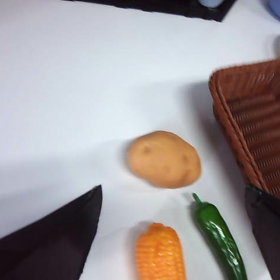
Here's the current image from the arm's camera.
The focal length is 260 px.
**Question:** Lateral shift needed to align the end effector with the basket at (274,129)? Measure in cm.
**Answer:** right by 17

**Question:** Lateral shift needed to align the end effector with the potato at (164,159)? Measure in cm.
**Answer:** left by 1

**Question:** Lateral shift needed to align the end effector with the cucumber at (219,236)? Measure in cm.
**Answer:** right by 5

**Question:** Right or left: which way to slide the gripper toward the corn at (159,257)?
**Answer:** left

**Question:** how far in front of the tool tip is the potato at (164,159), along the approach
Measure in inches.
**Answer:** 6

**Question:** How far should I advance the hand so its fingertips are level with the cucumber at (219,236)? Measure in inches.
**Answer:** 5

